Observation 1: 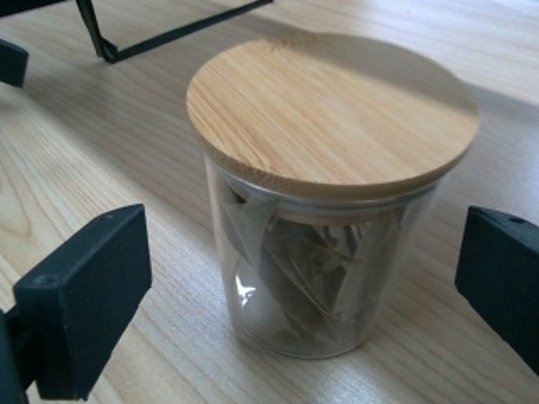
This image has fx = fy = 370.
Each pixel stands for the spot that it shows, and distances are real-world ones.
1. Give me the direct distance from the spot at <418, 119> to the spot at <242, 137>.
38mm
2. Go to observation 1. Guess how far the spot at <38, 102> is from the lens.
248mm
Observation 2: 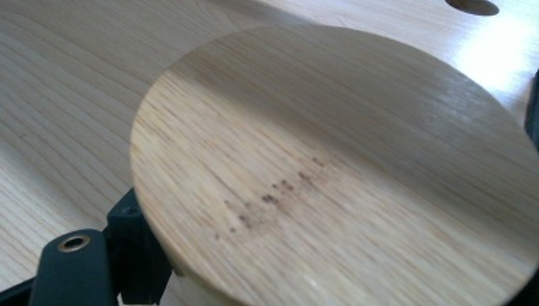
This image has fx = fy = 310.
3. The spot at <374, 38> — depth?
67mm
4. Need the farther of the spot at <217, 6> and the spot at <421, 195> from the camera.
the spot at <217, 6>
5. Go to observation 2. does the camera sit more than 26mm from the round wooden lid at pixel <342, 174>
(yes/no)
yes
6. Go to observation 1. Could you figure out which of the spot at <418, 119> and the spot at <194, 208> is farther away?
the spot at <194, 208>
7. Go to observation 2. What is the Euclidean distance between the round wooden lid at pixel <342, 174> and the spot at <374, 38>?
40mm
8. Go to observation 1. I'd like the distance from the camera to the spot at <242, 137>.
75mm
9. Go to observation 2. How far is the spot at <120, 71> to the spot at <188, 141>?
179mm
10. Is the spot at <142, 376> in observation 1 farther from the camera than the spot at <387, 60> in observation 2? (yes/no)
yes
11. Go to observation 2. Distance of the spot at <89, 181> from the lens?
139mm
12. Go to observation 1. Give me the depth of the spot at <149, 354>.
129mm
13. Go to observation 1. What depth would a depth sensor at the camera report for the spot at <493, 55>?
294mm
